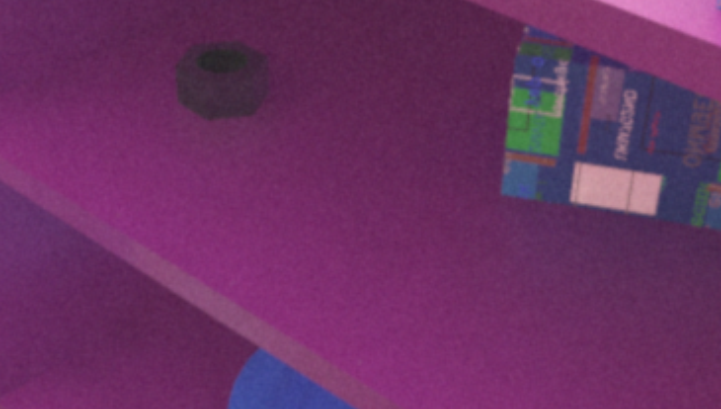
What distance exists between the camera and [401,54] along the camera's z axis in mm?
682

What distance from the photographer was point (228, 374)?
2.423 feet

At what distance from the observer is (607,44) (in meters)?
0.335

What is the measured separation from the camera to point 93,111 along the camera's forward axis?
0.627 metres

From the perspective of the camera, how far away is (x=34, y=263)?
0.698 m

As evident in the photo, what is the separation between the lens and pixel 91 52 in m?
0.670
